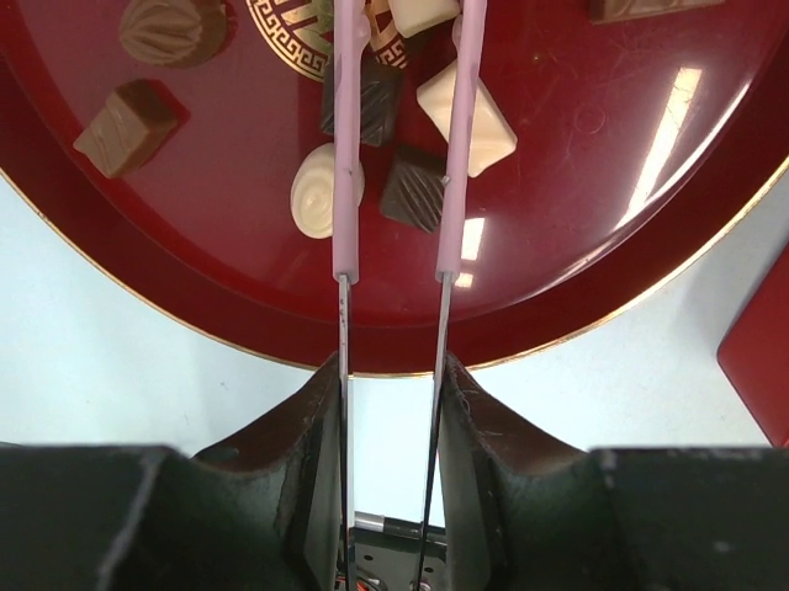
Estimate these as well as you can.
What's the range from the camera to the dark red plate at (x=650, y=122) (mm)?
165 millimetres

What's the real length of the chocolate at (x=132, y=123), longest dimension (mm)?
37 millimetres

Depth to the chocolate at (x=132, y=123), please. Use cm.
17.7 centimetres

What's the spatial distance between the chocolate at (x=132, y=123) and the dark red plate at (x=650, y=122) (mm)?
186 millimetres

